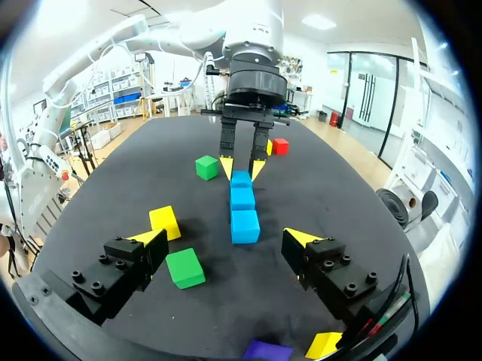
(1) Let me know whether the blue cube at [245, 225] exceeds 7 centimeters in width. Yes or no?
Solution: No.
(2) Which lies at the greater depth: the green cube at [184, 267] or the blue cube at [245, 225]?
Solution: blue cube
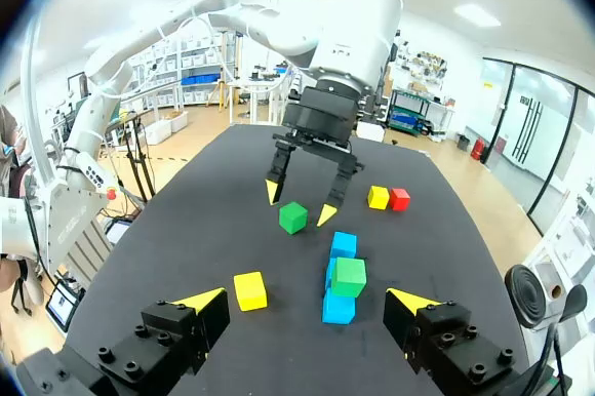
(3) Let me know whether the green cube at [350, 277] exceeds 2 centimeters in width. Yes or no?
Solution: Yes.
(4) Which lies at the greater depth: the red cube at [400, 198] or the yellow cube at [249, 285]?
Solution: red cube
